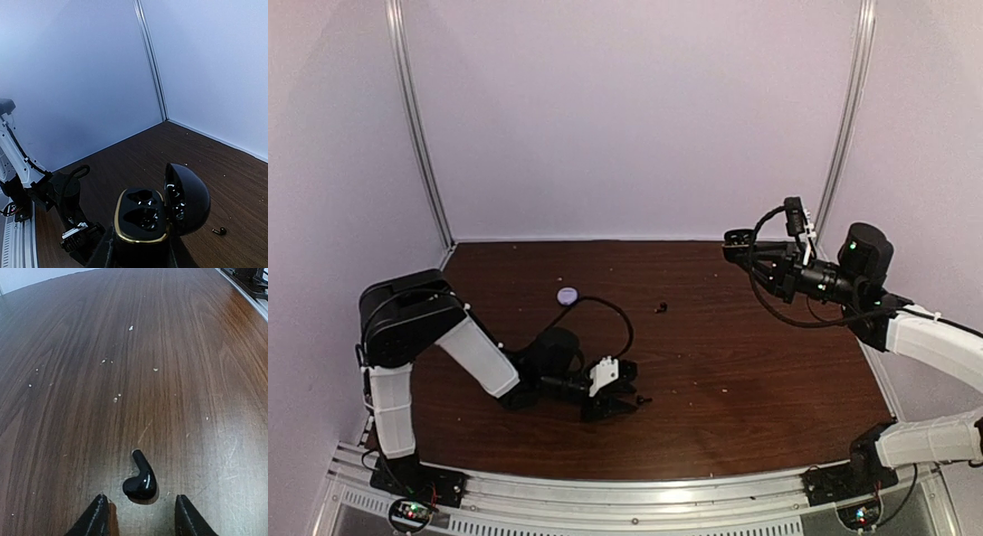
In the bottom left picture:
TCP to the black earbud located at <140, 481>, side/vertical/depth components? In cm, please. left: 0.1, then up: 0.7, then forward: 1.0
